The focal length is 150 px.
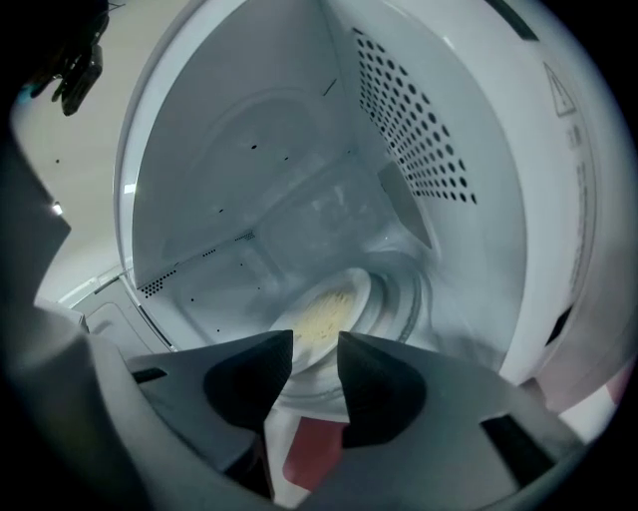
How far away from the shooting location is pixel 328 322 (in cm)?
15.0

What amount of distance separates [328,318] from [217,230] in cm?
20.5

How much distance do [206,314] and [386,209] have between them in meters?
0.354

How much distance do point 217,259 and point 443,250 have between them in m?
0.317

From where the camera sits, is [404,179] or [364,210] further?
[364,210]

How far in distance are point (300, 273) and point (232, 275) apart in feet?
0.500

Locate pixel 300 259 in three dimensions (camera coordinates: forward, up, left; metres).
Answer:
(0.343, -0.004, 0.034)

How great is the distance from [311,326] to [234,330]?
0.544ft

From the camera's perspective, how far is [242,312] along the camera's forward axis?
0.267 metres

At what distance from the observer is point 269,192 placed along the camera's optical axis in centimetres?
21.6

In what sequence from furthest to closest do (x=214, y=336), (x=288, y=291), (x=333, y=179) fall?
(x=288, y=291)
(x=333, y=179)
(x=214, y=336)

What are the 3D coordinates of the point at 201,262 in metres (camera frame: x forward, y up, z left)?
(0.222, -0.008, 0.194)

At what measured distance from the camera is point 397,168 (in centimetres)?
8.2

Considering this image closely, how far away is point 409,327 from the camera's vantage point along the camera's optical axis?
0.338ft

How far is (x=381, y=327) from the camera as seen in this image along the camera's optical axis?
122 millimetres

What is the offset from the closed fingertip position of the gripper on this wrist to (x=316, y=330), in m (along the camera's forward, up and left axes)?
(0.043, -0.024, -0.008)

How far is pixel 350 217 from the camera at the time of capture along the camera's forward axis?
0.273m

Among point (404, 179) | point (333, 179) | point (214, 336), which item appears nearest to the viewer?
point (404, 179)

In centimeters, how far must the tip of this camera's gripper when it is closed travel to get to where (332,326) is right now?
4.5

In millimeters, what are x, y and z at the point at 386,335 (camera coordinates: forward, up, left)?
(112, -66, -60)

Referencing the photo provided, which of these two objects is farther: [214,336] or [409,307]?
[214,336]

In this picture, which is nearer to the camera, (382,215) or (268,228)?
(382,215)

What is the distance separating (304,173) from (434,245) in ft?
0.666

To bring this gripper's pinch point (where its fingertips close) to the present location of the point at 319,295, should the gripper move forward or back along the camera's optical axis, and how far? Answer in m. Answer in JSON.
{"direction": "forward", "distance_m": 0.100}

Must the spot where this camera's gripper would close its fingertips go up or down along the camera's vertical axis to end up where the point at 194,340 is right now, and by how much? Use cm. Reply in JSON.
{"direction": "down", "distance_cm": 6.3}

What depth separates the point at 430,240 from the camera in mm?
88

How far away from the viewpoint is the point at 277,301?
0.325 meters
